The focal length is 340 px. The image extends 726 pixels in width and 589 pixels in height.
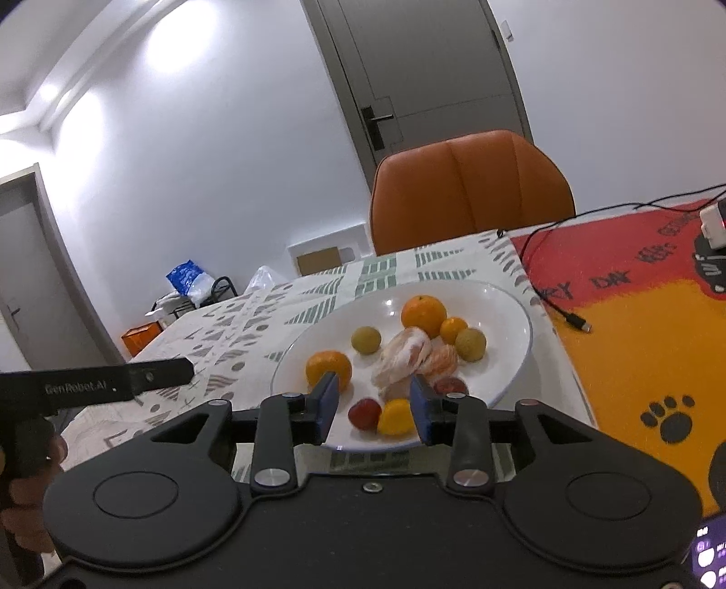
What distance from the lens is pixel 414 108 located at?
1.469 m

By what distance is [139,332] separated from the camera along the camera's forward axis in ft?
7.065

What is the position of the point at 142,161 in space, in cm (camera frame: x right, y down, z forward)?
(-150.0, -89.8, 170.2)

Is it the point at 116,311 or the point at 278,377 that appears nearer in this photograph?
the point at 278,377

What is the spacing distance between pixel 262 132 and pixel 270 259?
0.741m

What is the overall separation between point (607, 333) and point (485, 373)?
120 mm

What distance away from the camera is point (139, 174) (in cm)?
174.1

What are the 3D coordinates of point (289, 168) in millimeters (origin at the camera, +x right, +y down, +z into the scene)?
(-444, -697, 1677)

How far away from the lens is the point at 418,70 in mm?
1375

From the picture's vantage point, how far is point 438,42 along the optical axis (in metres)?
1.295

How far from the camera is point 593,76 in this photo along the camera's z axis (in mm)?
702

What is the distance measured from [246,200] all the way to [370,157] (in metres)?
0.738

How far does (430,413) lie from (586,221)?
513 mm

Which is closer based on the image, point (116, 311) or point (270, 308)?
point (270, 308)

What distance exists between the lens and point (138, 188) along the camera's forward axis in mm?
1787

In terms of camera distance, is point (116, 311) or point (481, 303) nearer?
point (481, 303)

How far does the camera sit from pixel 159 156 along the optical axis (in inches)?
66.21
